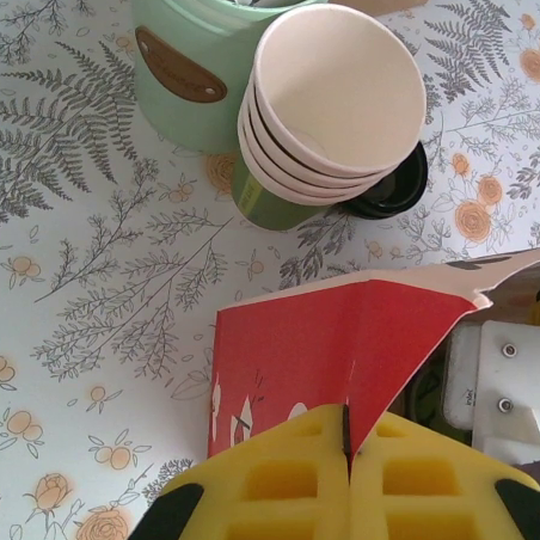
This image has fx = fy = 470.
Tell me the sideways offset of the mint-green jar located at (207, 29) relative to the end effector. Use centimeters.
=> left: 6.7 cm
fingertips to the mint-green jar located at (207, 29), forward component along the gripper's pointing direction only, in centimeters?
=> 18.3 cm
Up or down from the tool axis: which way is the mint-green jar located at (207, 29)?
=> up
